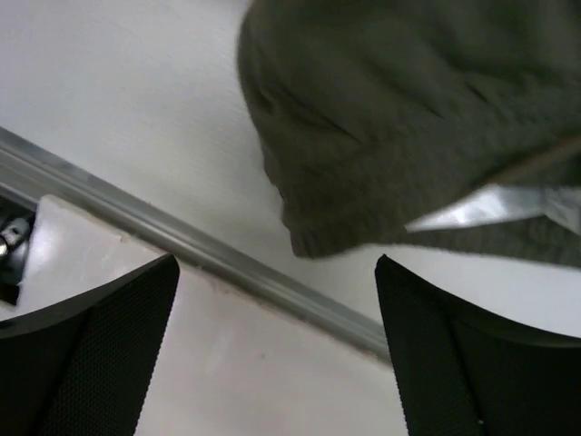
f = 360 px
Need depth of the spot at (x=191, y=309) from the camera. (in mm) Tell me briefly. Approximately 270mm.
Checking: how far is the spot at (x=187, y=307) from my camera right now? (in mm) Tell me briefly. 270mm from the camera.
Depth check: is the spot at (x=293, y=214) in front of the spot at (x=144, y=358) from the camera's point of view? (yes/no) No
